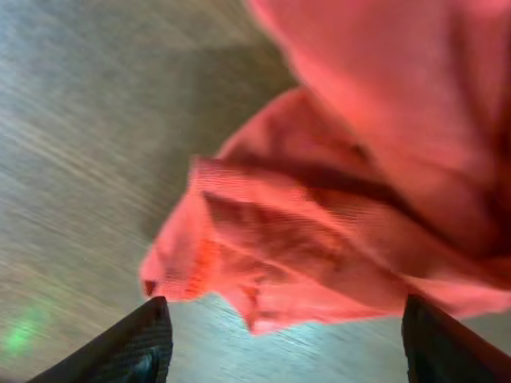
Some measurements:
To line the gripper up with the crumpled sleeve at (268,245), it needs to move 0.2 inches left.
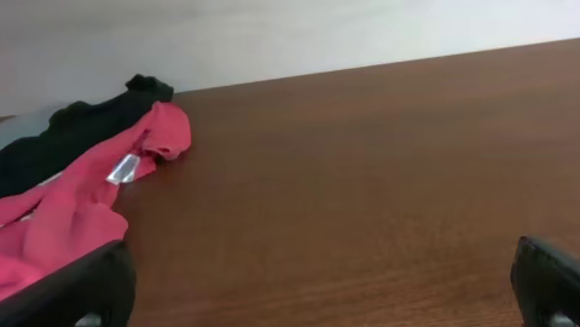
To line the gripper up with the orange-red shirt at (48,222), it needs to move 8.3 inches left.
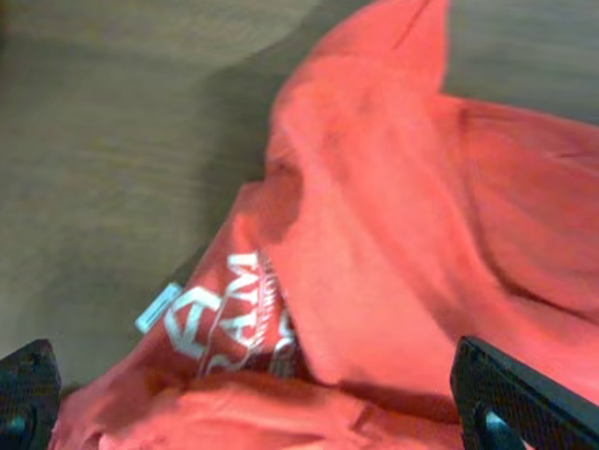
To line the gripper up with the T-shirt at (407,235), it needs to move 3.6 inches right.
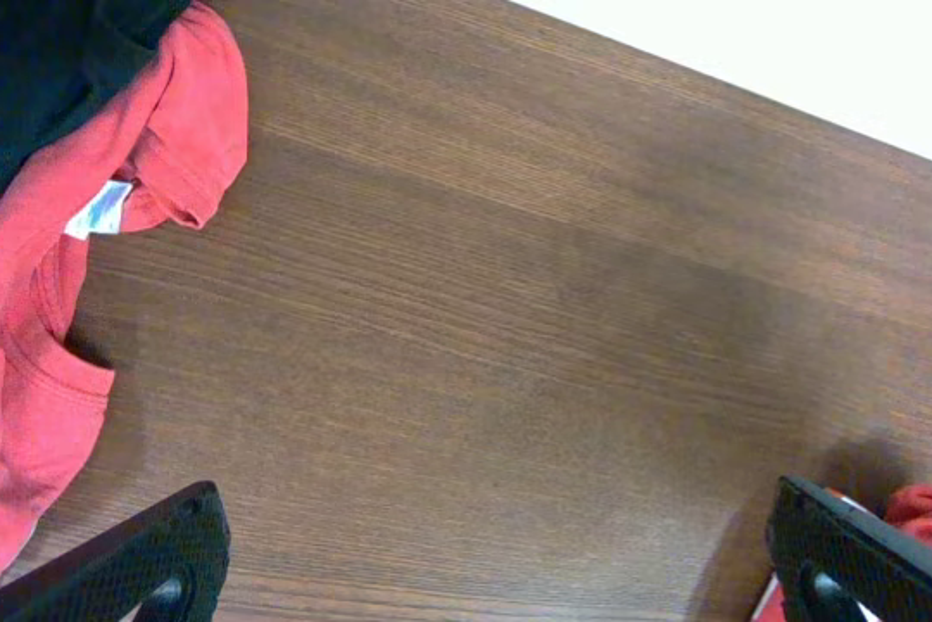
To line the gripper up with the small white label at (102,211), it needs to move 8.6 inches left.
